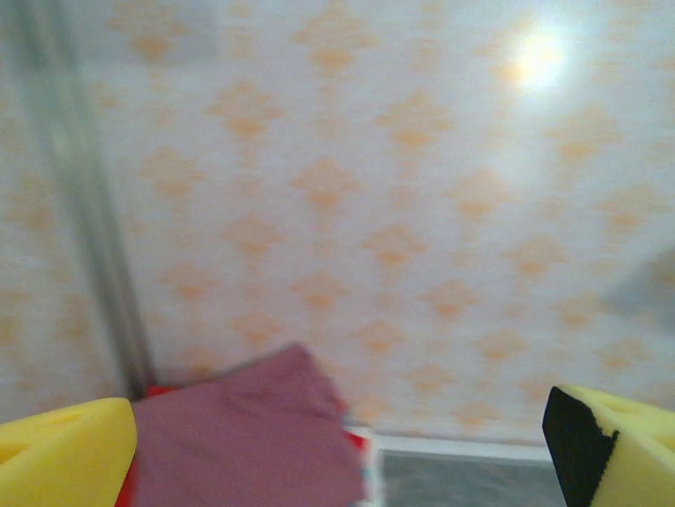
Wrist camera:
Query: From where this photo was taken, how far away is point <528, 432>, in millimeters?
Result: 557 mm.
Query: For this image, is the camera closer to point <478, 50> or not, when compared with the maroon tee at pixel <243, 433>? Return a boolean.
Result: True
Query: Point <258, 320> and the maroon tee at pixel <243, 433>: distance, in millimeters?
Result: 124 mm.
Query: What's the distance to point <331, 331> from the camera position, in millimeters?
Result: 479 mm.
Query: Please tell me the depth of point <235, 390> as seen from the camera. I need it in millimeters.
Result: 496 mm.
